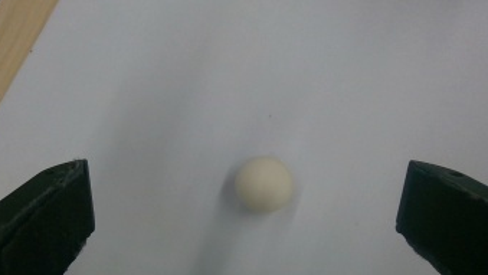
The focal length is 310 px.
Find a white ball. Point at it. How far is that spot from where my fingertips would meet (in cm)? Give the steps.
Where the fingertips would meet: at (245, 167), depth ≈ 11.2 cm
White ball: at (265, 180), depth ≈ 20.3 cm
Forward = object depth − fingertip depth = 20.3 − 11.2 = 9.1 cm
Right of the fingertips ≈ 2.2 cm
Down from the fingertips ≈ 1.4 cm
Total distance = √(forward² + right² + down²) = √(9.1² + 2.2² + 1.4²) = 9.5 cm
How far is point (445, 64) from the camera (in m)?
0.25
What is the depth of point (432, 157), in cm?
22.8
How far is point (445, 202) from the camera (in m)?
0.06
